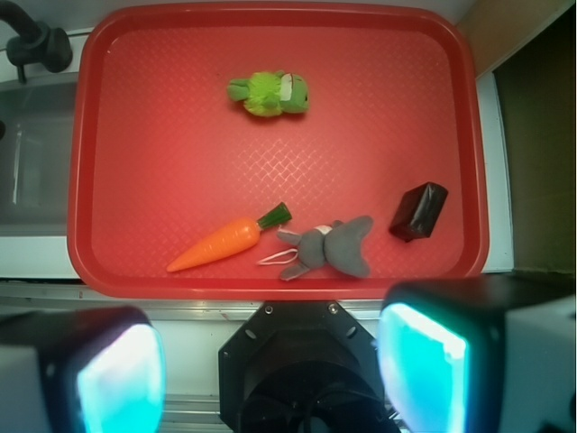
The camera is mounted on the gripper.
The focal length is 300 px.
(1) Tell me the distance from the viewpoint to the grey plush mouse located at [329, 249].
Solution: about 25.0 cm
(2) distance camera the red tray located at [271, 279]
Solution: about 28.7 cm
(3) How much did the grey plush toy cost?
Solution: I can't tell the plush toy's price from a photo.
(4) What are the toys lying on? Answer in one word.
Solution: Tray
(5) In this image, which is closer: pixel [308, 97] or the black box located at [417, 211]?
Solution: the black box located at [417, 211]
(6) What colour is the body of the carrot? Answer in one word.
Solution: Orange
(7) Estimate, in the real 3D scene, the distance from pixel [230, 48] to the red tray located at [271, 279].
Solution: about 24.3 cm
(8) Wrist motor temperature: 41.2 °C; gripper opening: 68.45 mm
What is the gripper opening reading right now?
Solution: The gripper opening reads 68.45 mm.
